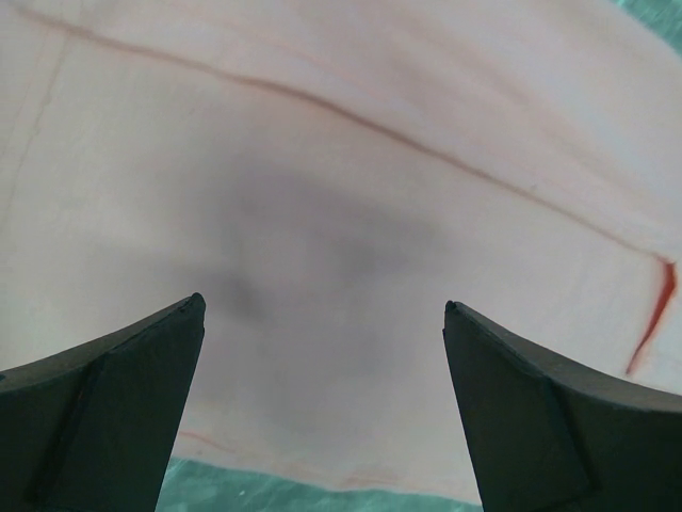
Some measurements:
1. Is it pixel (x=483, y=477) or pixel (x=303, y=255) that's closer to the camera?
pixel (x=483, y=477)
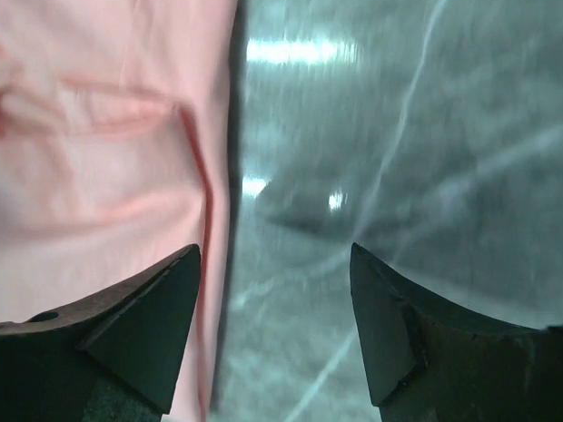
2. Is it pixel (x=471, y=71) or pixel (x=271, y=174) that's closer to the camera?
pixel (x=471, y=71)
